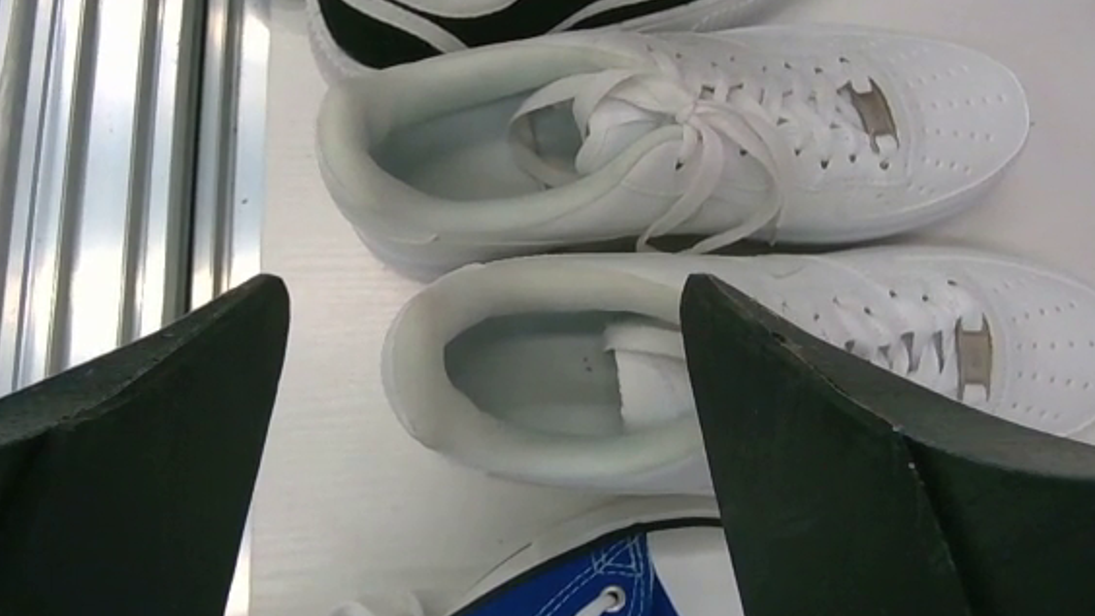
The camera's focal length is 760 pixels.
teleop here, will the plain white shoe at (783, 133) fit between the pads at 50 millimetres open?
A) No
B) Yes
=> A) No
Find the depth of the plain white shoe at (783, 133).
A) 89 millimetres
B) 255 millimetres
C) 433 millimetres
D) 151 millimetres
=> B) 255 millimetres
